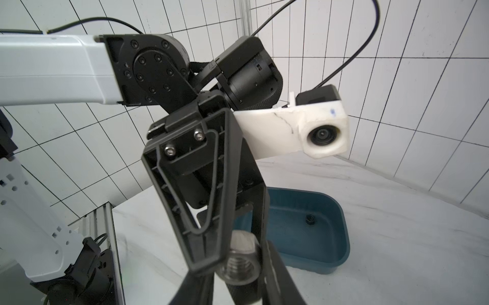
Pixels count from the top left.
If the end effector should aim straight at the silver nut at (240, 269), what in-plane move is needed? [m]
Right by 0.001 metres and down by 0.004 metres
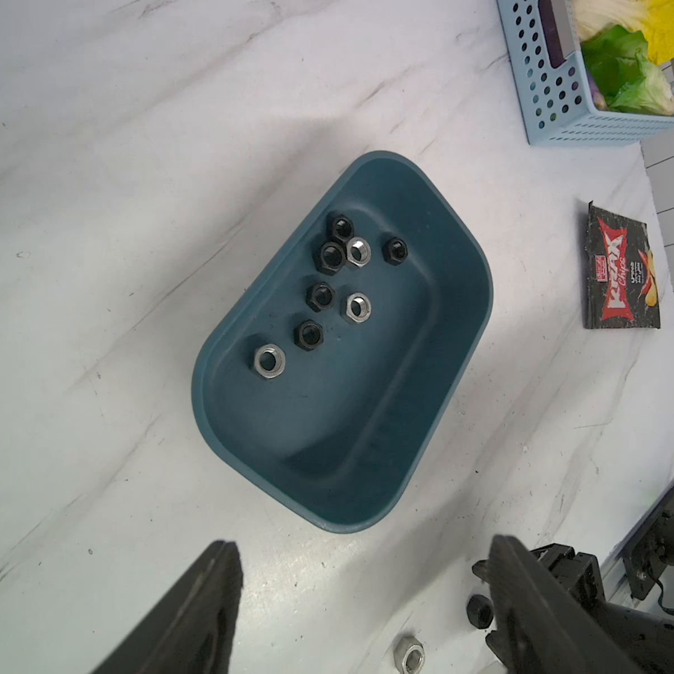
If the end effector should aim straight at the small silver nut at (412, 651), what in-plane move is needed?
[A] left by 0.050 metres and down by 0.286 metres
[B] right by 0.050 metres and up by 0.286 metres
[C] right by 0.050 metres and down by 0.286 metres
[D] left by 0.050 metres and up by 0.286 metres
[C] right by 0.050 metres and down by 0.286 metres
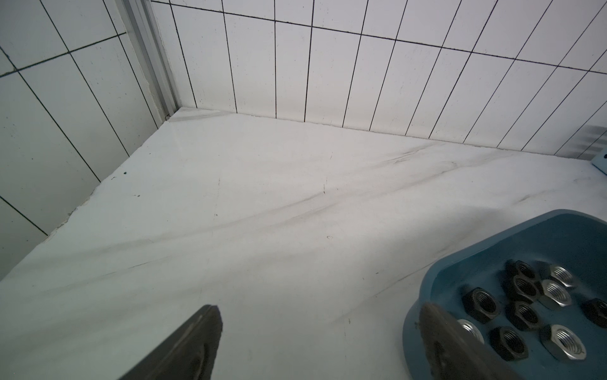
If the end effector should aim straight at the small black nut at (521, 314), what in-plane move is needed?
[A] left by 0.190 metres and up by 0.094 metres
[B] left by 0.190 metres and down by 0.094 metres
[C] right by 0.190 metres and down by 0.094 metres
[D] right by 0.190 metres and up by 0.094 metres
[C] right by 0.190 metres and down by 0.094 metres
